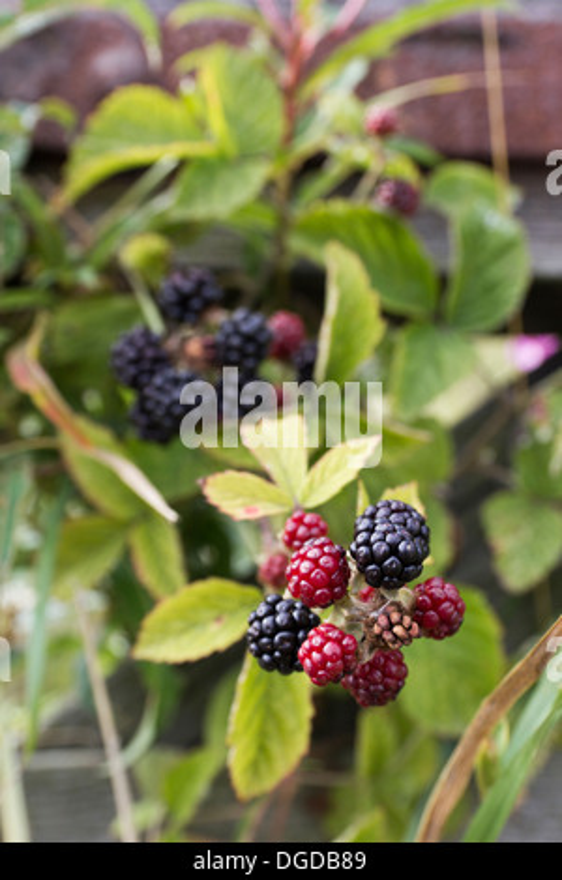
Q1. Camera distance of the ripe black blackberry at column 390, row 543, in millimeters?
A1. ~314 millimeters.

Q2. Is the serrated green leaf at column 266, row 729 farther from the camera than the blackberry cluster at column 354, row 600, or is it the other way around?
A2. The serrated green leaf.

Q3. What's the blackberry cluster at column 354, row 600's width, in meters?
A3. ~0.045 meters.

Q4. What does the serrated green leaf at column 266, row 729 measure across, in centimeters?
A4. ~2.1 centimeters.

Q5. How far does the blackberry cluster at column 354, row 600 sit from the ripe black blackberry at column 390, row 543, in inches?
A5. ~1.1 inches.

